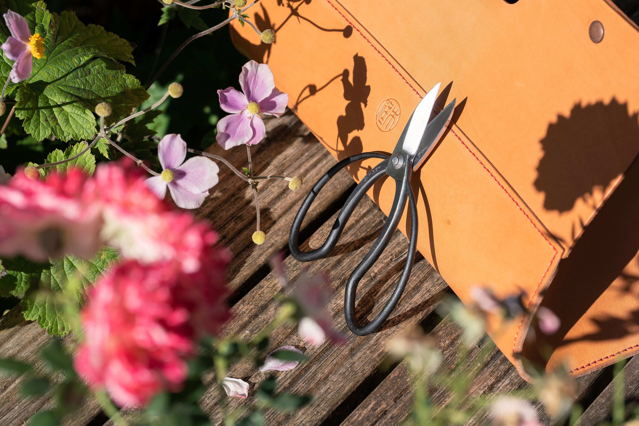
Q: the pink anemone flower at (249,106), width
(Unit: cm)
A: 6.3 centimetres
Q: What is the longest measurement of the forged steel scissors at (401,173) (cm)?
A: 16.6 centimetres
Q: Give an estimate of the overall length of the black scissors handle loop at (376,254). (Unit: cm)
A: 11.8 centimetres
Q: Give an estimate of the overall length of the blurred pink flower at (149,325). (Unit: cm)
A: 6.8 centimetres
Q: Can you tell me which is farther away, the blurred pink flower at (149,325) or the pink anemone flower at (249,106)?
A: the pink anemone flower
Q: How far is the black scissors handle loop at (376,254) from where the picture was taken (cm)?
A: 36.6 centimetres
